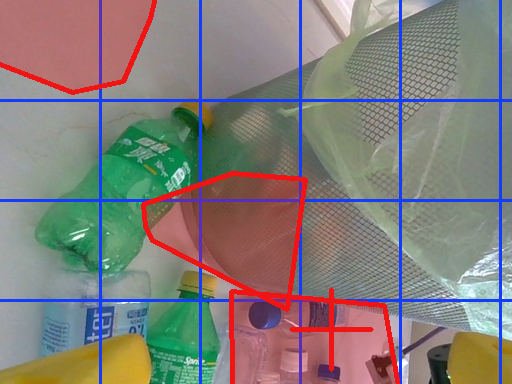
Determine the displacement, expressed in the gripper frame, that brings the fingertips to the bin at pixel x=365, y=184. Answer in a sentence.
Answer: From the current fingertip position, the bin at pixel x=365, y=184 is reached by moving 37 millimeters right, 5 millimeters up and 114 millimeters forward.
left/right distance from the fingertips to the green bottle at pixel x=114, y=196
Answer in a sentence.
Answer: The left/right gap between the gripper fingers and the green bottle at pixel x=114, y=196 measures 120 millimeters left.
